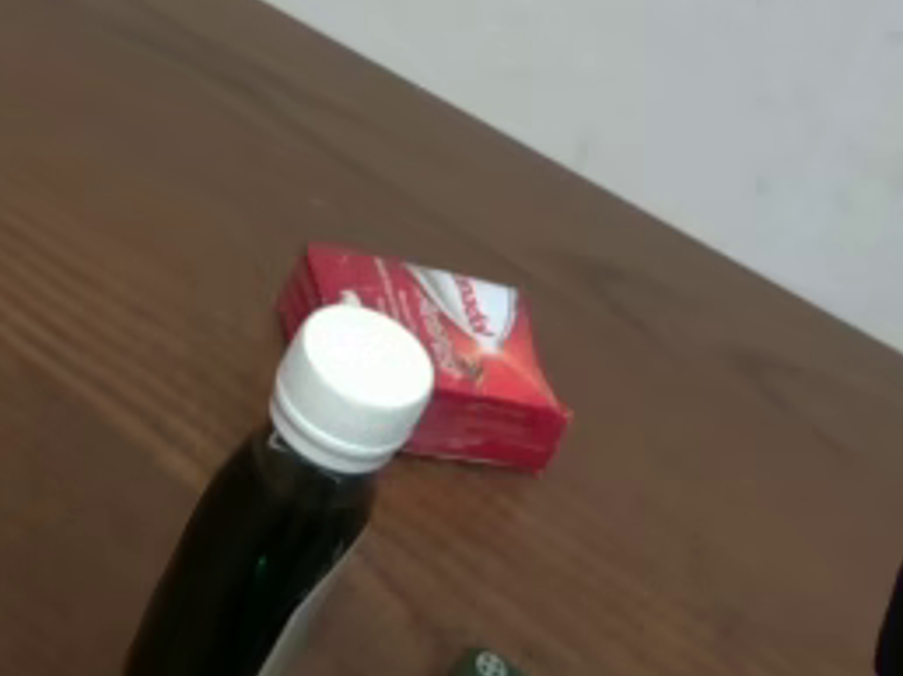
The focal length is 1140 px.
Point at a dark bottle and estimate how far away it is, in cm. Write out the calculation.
Position in the image: (281, 516)
Opposite edges: (209, 492), (337, 564)
Size in the image = √((337 − 209)² + (564 − 492)²) = 147 px
Physical size ≈ 3.1 cm
Depth = focal length × physical size ÷ size in the image = 1140 × 3.1 ÷ 147 = 24.0 cm
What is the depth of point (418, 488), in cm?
37.3
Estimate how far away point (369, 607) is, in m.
0.324
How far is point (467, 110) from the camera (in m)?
0.648
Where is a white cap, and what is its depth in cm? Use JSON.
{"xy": [351, 394], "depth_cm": 21.7}
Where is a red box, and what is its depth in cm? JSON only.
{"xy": [498, 418], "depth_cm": 37.6}
